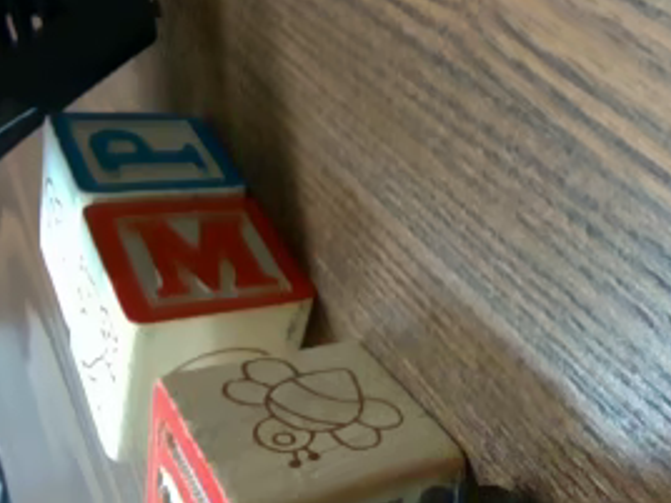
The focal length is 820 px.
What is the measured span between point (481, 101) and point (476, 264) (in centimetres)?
1.9

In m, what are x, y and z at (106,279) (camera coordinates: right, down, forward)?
(-0.033, 0.004, 0.127)

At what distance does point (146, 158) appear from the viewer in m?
0.15

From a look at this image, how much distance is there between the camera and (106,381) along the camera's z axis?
132 millimetres

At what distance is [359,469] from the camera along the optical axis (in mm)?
98

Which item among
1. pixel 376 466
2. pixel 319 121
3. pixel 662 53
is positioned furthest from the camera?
pixel 319 121

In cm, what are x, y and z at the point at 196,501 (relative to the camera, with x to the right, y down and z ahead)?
(-1.6, 3.0, 10.2)

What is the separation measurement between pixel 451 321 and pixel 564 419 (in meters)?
0.02

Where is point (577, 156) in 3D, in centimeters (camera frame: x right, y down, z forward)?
(2.5, -1.0, 8.1)

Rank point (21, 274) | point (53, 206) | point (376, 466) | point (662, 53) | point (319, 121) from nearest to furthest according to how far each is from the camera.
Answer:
point (662, 53) → point (376, 466) → point (319, 121) → point (53, 206) → point (21, 274)

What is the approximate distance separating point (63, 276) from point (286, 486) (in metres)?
0.07

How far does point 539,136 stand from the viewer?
0.09 meters

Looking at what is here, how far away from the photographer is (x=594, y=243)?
8.0 centimetres

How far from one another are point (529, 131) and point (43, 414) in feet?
1.11

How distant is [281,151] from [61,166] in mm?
39

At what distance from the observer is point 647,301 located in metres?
0.07

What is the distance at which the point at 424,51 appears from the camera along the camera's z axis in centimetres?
10.2

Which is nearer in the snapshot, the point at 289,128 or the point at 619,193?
the point at 619,193

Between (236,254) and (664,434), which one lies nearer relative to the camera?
(664,434)

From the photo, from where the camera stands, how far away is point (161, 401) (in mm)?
112

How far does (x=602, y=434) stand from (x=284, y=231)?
75 mm

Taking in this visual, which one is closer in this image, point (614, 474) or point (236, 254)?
point (614, 474)

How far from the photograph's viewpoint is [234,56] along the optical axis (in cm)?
15.6
